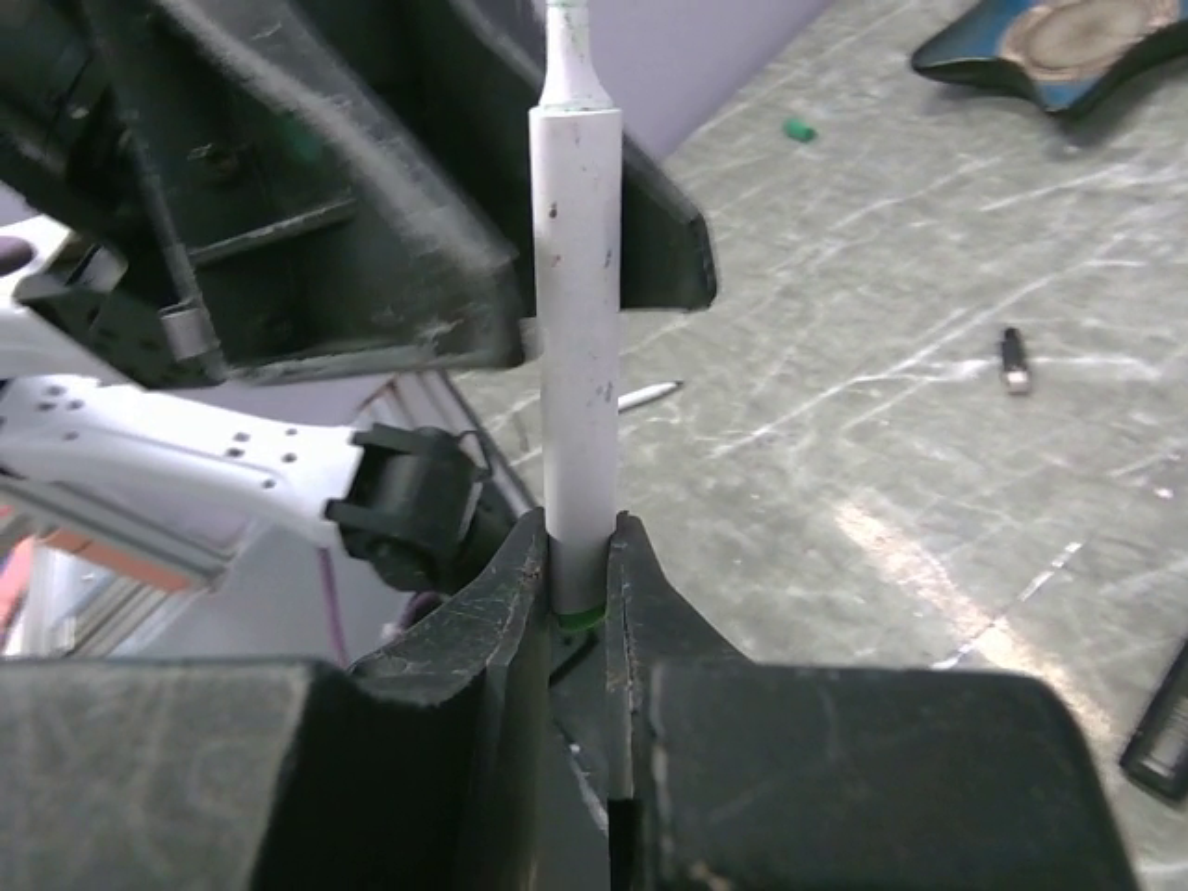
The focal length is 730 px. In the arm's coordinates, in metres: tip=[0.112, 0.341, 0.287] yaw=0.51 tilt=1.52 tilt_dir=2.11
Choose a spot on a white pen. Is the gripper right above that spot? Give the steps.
White pen: at (658, 390)
Spot straight below the gripper: (582, 533)
Gap right in the image ≈ -0.113 m, ignoring height (the point only appears right of the landing spot because of the viewpoint)
Gap up in the image ≈ 0.282 m
Image right, in the arm's axes = (cos(yaw), sin(yaw)) = (cos(0.51), sin(0.51)) = (0.873, 0.488)
Image up, in the arm's axes = (-sin(yaw), cos(yaw)) = (-0.488, 0.873)
Move = gap right × image right + gap up × image up = -0.113 × (0.873, 0.488) + 0.282 × (-0.488, 0.873) = (-0.236, 0.191) m
Goal = tip + move = (0.112, 0.341) + (-0.236, 0.191) = (-0.124, 0.532) m
Distance to move = √((-0.236)² + 0.191²) = 0.304 m
Lined up (within 0.02 m)? 0.304 ≥ 0.02, so no
